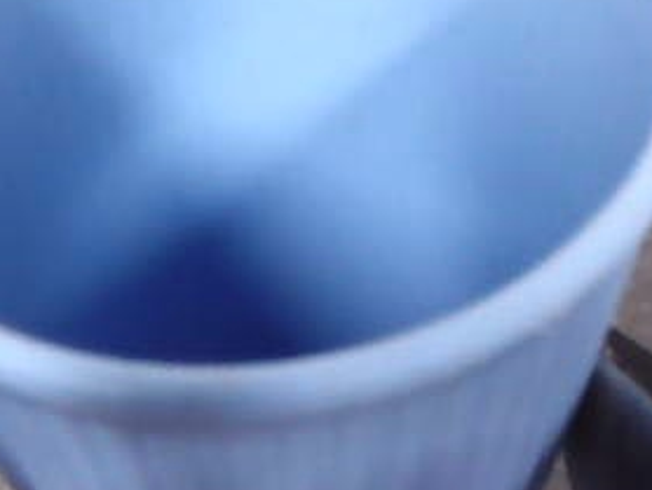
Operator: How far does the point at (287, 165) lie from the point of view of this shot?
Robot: 14.0cm
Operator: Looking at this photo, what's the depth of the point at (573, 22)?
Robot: 10.1cm
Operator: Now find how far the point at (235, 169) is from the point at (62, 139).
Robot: 2.6cm
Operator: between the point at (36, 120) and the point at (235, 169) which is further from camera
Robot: the point at (235, 169)
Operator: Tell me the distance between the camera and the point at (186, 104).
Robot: 13.2cm
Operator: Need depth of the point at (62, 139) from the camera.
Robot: 12.3cm
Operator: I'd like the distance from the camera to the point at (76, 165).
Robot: 12.6cm
